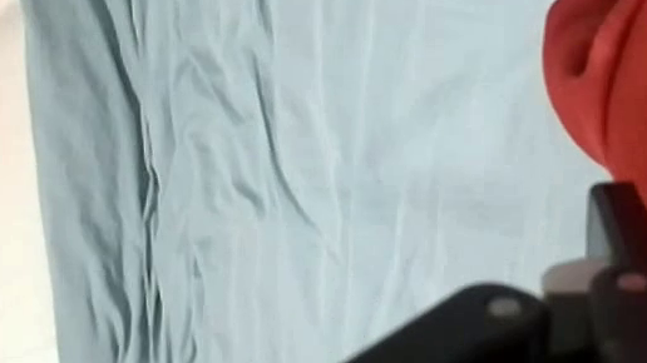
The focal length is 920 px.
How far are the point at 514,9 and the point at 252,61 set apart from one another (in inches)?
15.78

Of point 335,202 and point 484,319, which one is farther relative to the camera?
point 335,202

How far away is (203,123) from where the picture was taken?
110.9 centimetres

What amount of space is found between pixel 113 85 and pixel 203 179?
24.0cm

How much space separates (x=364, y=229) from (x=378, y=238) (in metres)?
0.023

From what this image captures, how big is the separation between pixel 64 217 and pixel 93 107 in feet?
0.483

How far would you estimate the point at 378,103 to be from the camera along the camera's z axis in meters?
0.829

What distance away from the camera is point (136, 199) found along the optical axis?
1.263 metres

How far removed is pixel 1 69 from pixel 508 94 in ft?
2.946

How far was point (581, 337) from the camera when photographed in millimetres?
119

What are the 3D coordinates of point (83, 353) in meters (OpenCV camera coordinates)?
(-0.301, 0.221, 1.268)

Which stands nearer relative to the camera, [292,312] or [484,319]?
[484,319]

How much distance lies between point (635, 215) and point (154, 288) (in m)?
1.128

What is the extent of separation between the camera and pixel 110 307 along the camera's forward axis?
1.259 metres

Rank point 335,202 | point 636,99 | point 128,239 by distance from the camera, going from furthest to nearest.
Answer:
1. point 128,239
2. point 335,202
3. point 636,99

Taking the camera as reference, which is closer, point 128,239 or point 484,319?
point 484,319

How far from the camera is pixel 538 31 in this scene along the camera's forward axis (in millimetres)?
658

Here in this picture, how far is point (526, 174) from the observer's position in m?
0.678

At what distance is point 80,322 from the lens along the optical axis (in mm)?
1269

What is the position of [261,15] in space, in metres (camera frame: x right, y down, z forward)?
(-0.063, -0.177, 1.001)

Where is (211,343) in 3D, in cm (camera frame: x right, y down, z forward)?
(-12.5, 18.7, 111.1)

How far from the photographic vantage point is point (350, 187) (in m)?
0.871

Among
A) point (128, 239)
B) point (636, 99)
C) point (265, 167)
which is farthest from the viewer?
point (128, 239)
